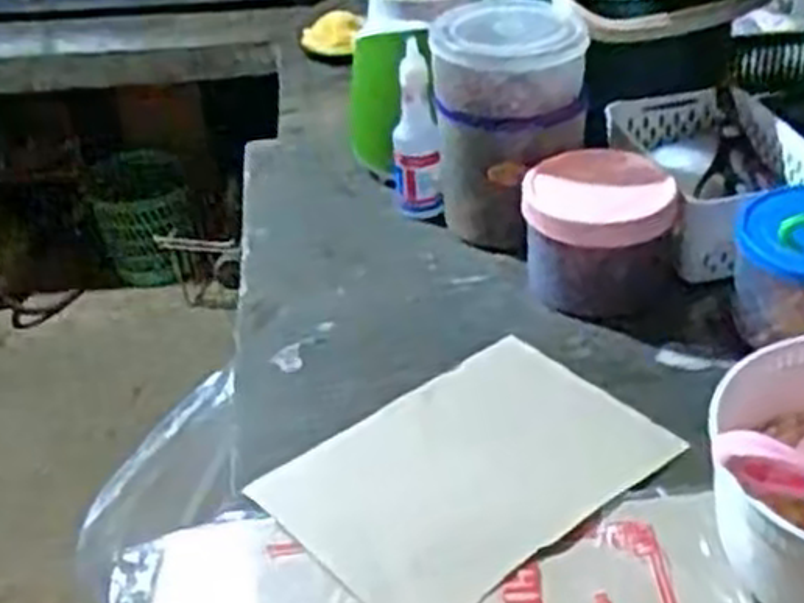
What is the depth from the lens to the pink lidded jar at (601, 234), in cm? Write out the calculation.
Opposite edges: (601, 148), (601, 321)
Physical size parallel to the image plane ≈ 14.8 cm
Size in pixels = 321 - 148 = 173 px
Focal length ≈ 1100 px
Distance = focal length * physical size / size in pixels = 1100 * 14.8 / 173 = 94.1 cm
